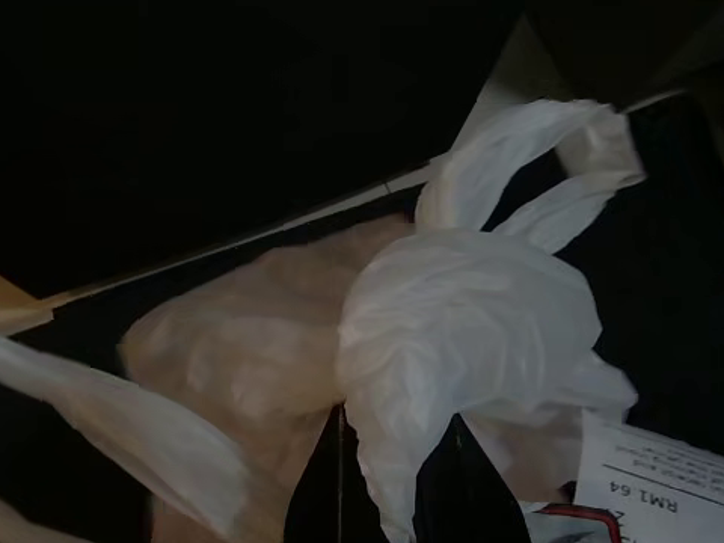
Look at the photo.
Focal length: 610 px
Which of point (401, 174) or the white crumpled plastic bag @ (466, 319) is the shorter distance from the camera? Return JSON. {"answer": "white crumpled plastic bag @ (466, 319)"}
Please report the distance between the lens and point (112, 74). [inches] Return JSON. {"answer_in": 15.1}
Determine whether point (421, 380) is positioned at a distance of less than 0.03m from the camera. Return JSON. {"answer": false}
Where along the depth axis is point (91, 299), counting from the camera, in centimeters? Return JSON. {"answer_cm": 73.9}
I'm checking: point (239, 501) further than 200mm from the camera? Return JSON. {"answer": false}
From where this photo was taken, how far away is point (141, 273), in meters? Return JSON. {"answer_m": 0.750}
